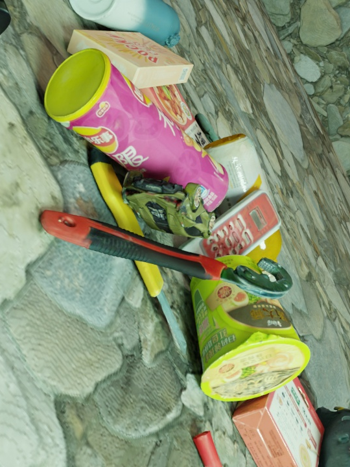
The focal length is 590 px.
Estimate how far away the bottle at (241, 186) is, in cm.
74.8
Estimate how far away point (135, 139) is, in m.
0.552
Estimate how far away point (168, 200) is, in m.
0.567
